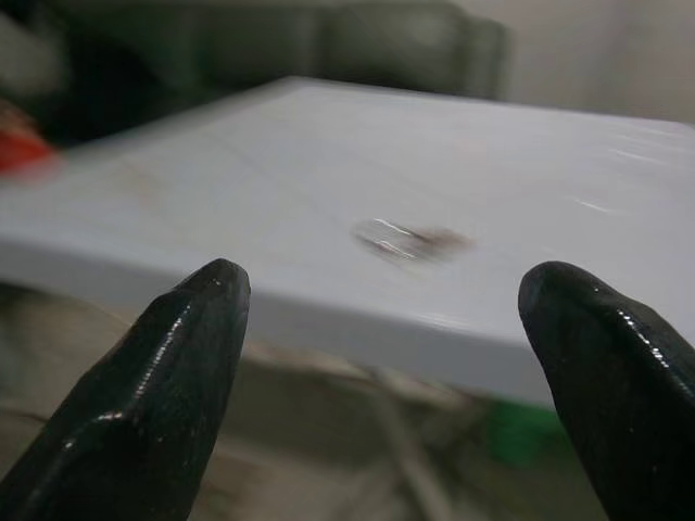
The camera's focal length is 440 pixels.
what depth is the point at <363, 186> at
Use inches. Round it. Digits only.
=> 16
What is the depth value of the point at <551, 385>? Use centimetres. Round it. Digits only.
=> 9
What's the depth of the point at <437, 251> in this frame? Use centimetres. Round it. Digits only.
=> 29
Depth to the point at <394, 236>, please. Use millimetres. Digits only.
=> 306
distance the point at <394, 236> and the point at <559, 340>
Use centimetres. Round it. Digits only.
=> 22
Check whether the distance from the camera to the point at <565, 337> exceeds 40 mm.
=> Yes
